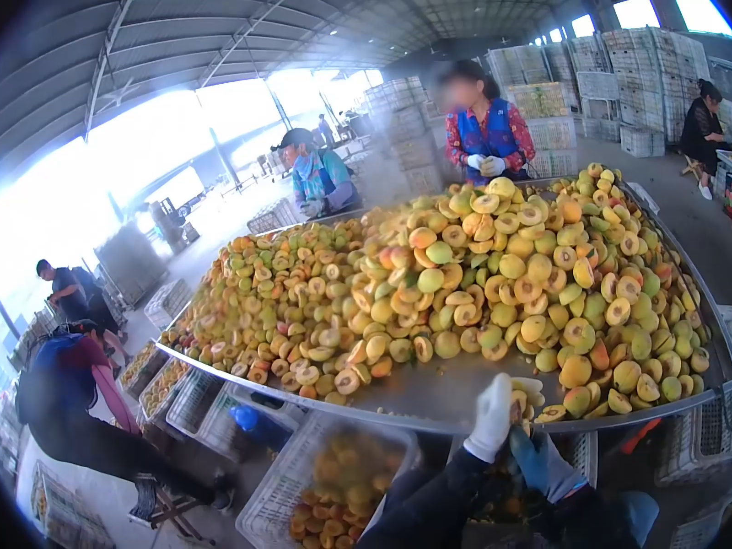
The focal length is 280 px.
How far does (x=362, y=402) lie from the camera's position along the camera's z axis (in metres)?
0.611

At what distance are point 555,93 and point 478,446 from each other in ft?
7.962

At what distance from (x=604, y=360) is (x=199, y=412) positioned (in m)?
1.745

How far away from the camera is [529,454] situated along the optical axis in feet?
0.871

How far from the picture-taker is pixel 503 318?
565 millimetres

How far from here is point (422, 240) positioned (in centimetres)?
64.7

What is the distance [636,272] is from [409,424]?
61.7cm

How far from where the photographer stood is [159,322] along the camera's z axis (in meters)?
1.730

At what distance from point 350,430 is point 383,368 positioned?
42.2 centimetres

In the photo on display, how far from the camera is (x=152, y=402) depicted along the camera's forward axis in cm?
115.6

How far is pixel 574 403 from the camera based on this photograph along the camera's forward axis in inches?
14.07

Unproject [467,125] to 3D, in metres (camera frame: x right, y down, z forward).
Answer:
(0.520, -0.772, 1.232)

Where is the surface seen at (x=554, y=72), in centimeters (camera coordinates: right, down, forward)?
(399.3, -434.9, 377.9)

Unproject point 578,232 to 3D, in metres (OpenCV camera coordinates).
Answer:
(0.476, -0.094, 0.490)

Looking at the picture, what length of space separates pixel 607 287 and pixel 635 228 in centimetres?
30.7

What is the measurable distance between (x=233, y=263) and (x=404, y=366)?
0.813m

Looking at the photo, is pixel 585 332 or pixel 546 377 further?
pixel 546 377

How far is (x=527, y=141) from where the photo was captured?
1.122m

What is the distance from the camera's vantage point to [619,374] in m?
0.335
